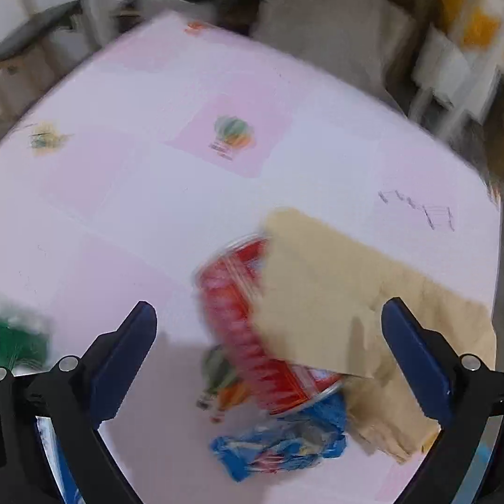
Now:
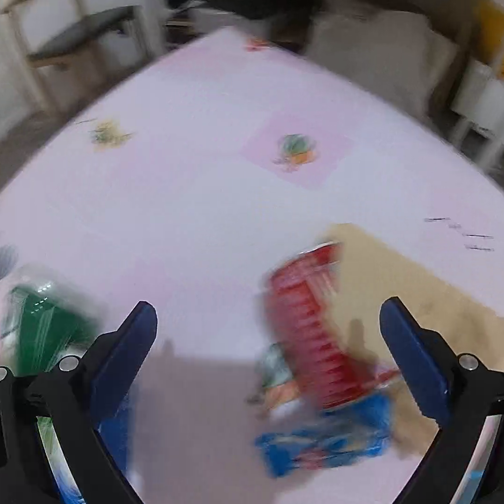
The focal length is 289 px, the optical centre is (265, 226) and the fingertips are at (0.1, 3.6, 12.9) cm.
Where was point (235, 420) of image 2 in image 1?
[189, 424]
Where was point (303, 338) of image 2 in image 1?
[239, 342]
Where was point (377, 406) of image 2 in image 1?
[326, 409]
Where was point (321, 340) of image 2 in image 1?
[253, 346]
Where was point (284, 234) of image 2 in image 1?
[219, 226]
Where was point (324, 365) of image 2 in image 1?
[260, 371]
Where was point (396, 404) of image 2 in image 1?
[348, 406]
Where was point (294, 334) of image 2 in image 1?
[230, 337]
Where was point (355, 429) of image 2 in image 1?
[305, 433]
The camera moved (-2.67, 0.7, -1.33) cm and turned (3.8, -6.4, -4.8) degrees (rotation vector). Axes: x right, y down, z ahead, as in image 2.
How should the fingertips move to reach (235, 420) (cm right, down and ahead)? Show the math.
Same point in image 1: (189, 424)
Lens distortion: too large to triangulate
Depth ~ 16.7 cm
Right of the camera ~ -2.1 cm
Down from the camera ~ 13.5 cm
Offset = (right, down, depth) - fingertips = (-2.1, 13.5, 16.7) - (0.1, 3.6, 12.9) = (-2.2, 9.9, 3.8) cm
Would closing now pinch that exact spot? no
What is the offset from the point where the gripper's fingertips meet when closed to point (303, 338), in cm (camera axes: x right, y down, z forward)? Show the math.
Same point in image 1: (239, 342)
Lens distortion: too large to triangulate
Depth ~ 14.7 cm
Right of the camera ~ 2.0 cm
Down from the camera ~ 6.1 cm
Offset = (right, down, depth) - fingertips = (2.0, 6.1, 14.7) - (0.1, 3.6, 12.9) = (1.9, 2.5, 1.8) cm
Would closing now pinch that exact spot? no
